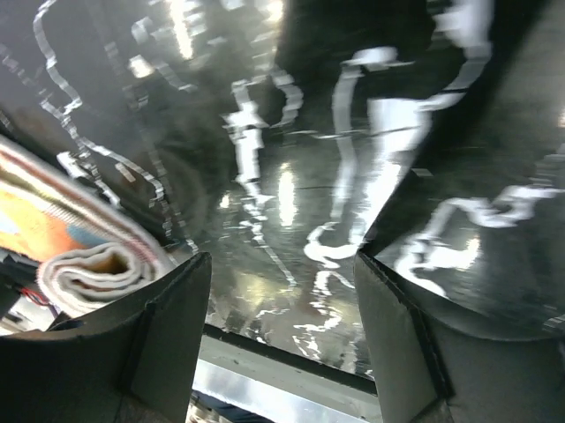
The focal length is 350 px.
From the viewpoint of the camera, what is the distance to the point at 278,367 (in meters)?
0.350

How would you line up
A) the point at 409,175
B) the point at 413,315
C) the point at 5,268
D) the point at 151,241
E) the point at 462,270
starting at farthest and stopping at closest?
the point at 5,268 → the point at 151,241 → the point at 462,270 → the point at 409,175 → the point at 413,315

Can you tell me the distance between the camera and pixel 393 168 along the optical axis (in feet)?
0.345

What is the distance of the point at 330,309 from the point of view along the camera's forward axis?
202mm

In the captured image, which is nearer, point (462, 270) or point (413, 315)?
point (413, 315)

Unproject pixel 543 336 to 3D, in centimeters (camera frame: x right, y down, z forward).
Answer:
(11.3, 5.3, 14.9)

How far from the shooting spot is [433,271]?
14.0 centimetres

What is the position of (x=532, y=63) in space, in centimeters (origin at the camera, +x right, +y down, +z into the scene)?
(5.1, -3.2, 7.1)

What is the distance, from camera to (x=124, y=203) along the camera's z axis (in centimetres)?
18.4

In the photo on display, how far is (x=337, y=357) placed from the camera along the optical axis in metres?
0.269

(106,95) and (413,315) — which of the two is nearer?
(413,315)

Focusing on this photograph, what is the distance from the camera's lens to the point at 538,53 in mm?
69

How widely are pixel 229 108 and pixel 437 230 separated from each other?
0.266 ft

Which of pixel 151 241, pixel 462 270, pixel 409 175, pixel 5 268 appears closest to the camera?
pixel 409 175

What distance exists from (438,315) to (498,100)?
52mm

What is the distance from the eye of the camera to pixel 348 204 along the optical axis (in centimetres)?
12.5

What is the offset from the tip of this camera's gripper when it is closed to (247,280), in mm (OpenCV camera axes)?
(-22, 20, 61)

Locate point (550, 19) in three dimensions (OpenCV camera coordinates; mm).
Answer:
(50, -37, 65)

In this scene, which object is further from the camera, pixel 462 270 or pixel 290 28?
pixel 462 270

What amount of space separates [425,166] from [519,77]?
32mm

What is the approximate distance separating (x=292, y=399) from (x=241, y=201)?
42.0 cm

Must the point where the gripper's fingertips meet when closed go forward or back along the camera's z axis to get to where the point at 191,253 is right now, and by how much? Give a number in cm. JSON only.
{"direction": "forward", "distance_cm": 5.6}

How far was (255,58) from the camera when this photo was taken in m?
0.092

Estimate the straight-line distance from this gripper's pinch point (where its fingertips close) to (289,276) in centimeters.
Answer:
3.9

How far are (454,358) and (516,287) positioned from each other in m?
0.088

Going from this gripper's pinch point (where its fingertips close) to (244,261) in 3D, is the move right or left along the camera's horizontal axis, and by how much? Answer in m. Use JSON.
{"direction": "left", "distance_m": 0.021}
